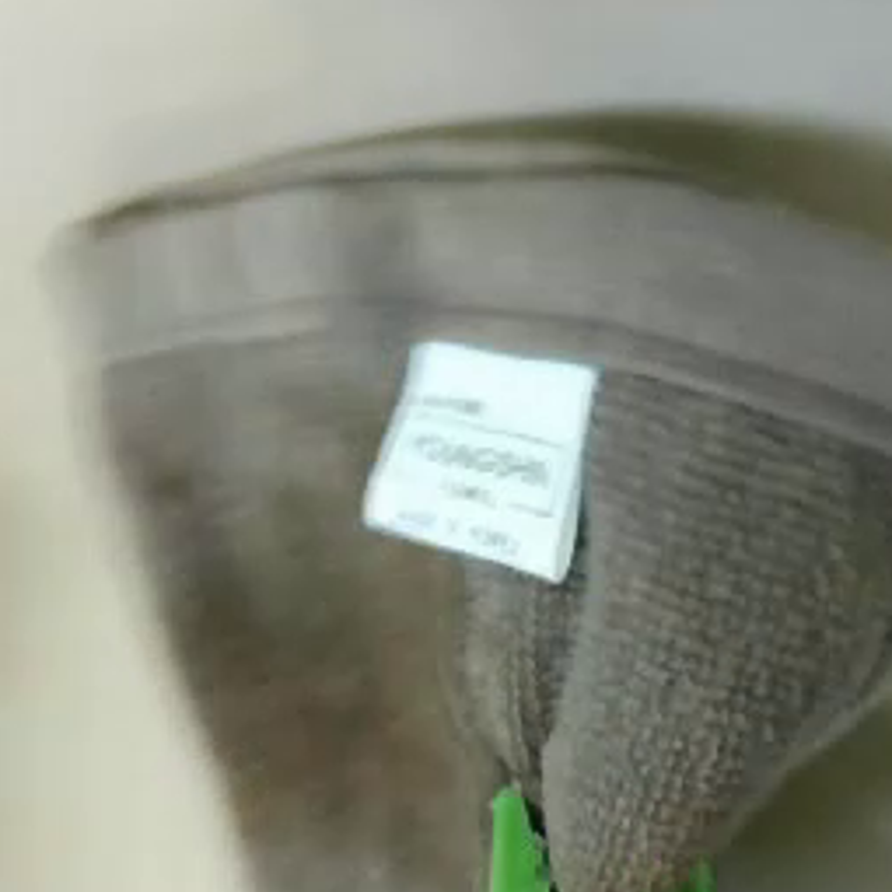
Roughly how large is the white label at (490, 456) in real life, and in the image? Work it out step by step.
True span ≈ 2.2 cm
Opposite edges: (461, 553), (520, 359)
Span in pixels = sqrt((520 - 461)^2 + (553 - 359)^2) = 203 px
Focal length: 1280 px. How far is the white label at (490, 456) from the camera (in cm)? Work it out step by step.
Distance from the camera = focal length * true span / span in pixels = 1280 * 2.2 / 203 = 13.9 cm
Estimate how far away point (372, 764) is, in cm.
18.5
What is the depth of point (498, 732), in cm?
13.9
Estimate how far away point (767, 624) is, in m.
0.12
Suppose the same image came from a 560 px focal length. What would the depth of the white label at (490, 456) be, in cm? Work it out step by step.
Distance from the camera = focal length * true span / span in pixels = 560 * 2.2 / 203 = 6.1 cm
